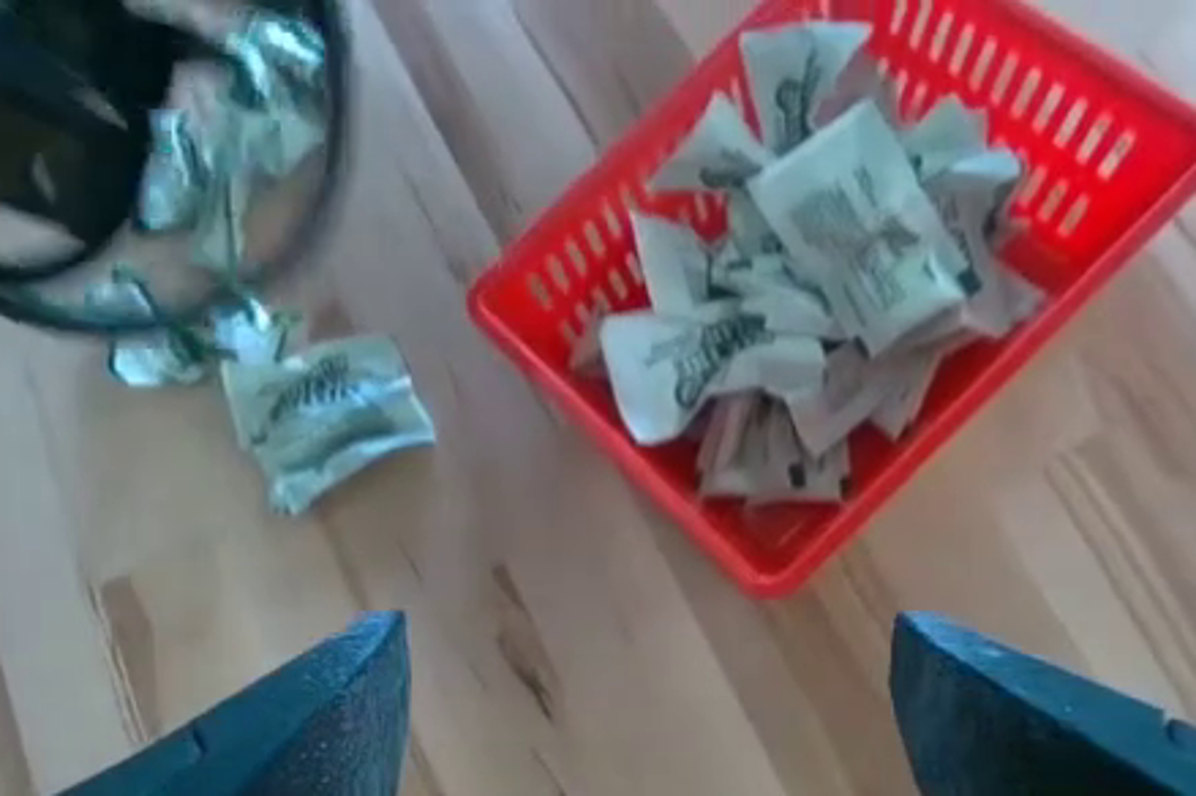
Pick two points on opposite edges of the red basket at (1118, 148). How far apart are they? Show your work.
Real span ≈ 11.4 cm
Edge pixels: (695, 72), (1003, 381)
Apparent span = √((1003 − 695)² + (381 − 72)²) = 436 px
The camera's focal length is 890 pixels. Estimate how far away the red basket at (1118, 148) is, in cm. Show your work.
Distance from the camera = focal length × real span / apparent span = 890 × 11.4 / 436 = 23.3 cm
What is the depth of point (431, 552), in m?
0.284
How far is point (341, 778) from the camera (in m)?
0.083
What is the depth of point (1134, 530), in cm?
24.2
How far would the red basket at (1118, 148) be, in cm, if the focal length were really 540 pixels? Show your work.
Distance from the camera = focal length × real span / apparent span = 540 × 11.4 / 436 = 14.1 cm
